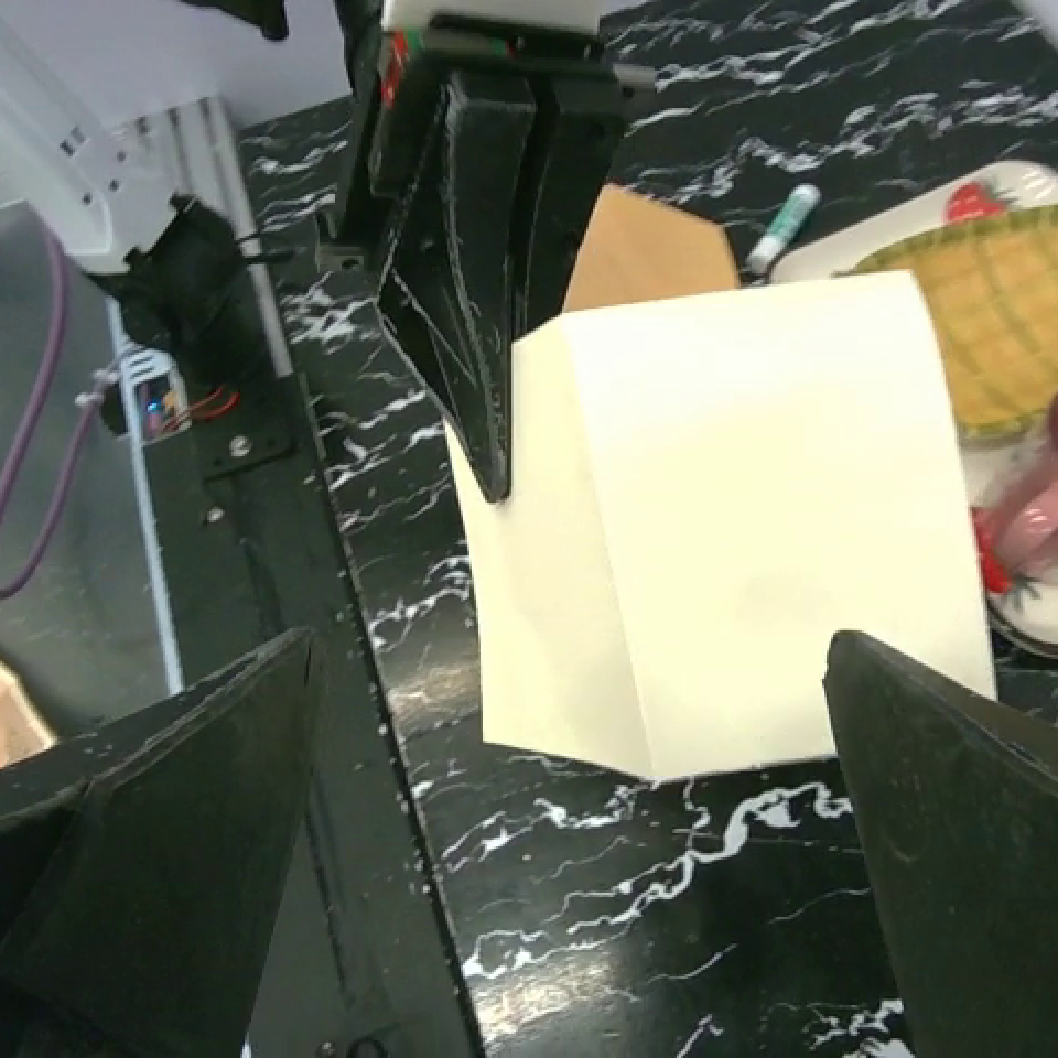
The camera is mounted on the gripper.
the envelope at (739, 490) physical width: 0.162 metres
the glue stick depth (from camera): 0.673 metres
